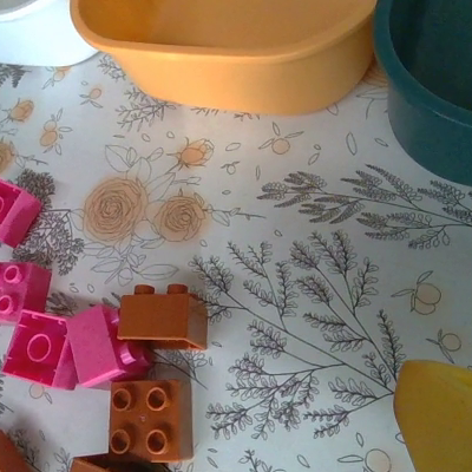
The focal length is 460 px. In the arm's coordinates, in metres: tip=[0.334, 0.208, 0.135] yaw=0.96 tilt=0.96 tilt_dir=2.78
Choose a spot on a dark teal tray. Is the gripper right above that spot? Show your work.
Dark teal tray: pixel (460, 11)
Spot straight below the gripper: (272, 418)
Error right in the image ≈ 0.119 m
Error up in the image ≈ 0.184 m
Image right, in the arm's axes = (cos(yaw), sin(yaw)) = (cos(0.96), sin(0.96)) = (0.574, 0.819)
Image up, in the arm's axes = (-sin(yaw), cos(yaw)) = (-0.819, 0.574)
Move = error right × image right + error up × image up = 0.119 × (0.574, 0.819) + 0.184 × (-0.819, 0.574) = (-0.082, 0.203) m
Goal = tip + move = (0.334, 0.208) + (-0.082, 0.203) = (0.252, 0.411) m
Length of the move = √((-0.082)² + 0.203²) = 0.219 m
Lined up (within 0.02 m)? 0.219 ≥ 0.02, so no
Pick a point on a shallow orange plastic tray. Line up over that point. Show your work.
Shallow orange plastic tray: pixel (248, 20)
Spot straight below the gripper: (272, 418)
Error right in the image ≈ 0.012 m (as if seen from straight overhead; perspective puts the point's pixel left of the landing spot)
Error up in the image ≈ 0.221 m
Image right, in the arm's axes = (cos(yaw), sin(yaw)) = (cos(0.96), sin(0.96)) = (0.574, 0.819)
Image up, in the arm's axes = (-sin(yaw), cos(yaw)) = (-0.819, 0.574)
Move = error right × image right + error up × image up = 0.012 × (0.574, 0.819) + 0.221 × (-0.819, 0.574) = (-0.174, 0.137) m
Goal = tip + move = (0.334, 0.208) + (-0.174, 0.137) = (0.160, 0.345) m
Length of the move = √((-0.174)² + 0.137²) = 0.221 m
Lined up to begin with (within 0.02 m)? 0.221 ≥ 0.02, so no
